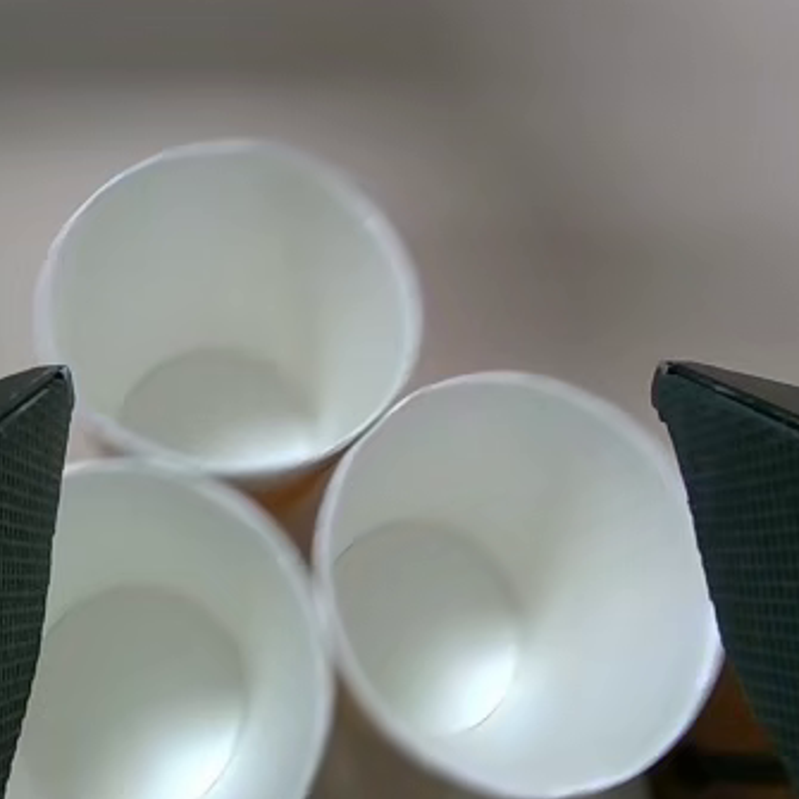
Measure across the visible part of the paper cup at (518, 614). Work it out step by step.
Real size ≈ 7.4 cm
Endpoints: (461, 377), (563, 797)
Size in the image = √((563 − 461)² + (797 − 377)²) = 432 px
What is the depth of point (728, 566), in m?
0.088
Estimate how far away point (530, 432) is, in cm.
19.1
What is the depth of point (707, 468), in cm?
9.2
